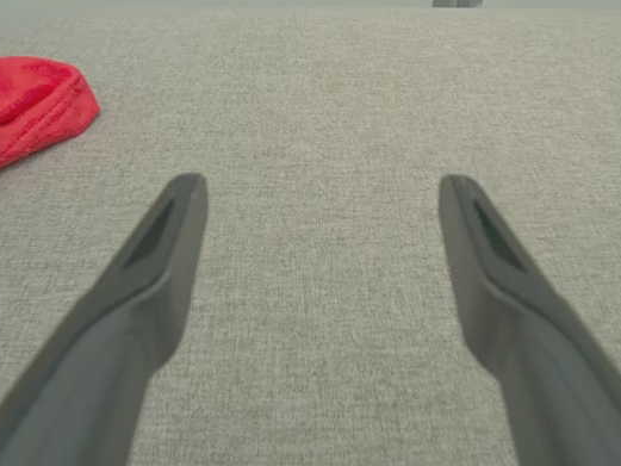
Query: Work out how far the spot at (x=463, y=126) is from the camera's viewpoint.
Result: About 280 mm.
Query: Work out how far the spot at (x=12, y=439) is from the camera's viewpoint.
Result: About 65 mm.
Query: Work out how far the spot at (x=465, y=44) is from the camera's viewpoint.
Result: About 350 mm.
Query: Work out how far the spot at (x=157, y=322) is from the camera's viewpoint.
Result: About 86 mm.
